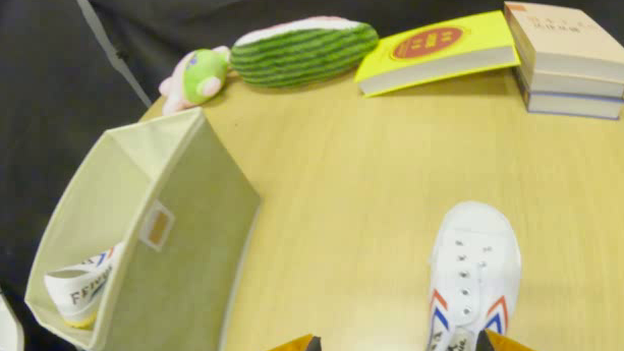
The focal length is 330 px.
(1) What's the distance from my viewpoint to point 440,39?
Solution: about 20.2 inches
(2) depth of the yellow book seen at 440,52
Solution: about 18.9 inches
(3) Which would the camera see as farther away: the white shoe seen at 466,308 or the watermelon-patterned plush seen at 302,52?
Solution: the watermelon-patterned plush
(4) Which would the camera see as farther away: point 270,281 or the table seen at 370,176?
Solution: the table seen at 370,176
